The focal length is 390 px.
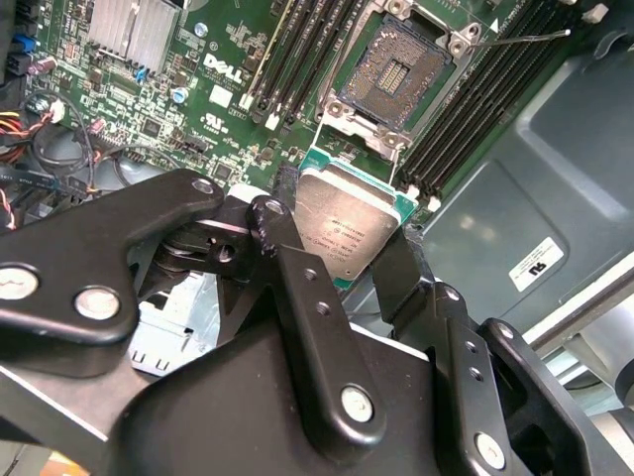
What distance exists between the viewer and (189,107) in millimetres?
273

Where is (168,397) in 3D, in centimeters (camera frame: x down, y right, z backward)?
(2.4, -2.2, -5.8)

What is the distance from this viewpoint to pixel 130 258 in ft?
0.259

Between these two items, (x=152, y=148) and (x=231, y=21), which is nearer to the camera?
(x=231, y=21)

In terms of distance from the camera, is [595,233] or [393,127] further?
[393,127]

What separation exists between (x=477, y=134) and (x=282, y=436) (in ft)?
0.886

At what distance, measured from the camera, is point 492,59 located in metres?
0.251

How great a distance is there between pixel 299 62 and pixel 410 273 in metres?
0.178

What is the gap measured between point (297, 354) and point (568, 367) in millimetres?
512

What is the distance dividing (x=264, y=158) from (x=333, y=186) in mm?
165

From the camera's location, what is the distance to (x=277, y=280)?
86 millimetres

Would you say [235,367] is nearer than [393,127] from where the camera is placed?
Yes

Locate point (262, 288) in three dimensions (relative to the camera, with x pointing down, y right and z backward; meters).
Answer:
(0.012, -0.013, -0.093)

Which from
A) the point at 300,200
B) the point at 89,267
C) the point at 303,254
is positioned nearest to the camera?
the point at 89,267

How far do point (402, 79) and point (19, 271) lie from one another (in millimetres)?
248

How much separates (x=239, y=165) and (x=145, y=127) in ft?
0.235

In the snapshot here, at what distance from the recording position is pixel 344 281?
0.165 meters

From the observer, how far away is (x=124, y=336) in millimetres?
61

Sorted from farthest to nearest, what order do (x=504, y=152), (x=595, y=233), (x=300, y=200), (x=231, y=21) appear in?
(x=504, y=152) > (x=231, y=21) > (x=595, y=233) > (x=300, y=200)

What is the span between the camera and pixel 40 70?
0.819 feet

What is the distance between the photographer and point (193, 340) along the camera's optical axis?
29.3 cm

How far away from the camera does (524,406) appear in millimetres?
98

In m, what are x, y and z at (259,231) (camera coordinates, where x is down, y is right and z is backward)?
(-0.001, -0.015, -0.103)
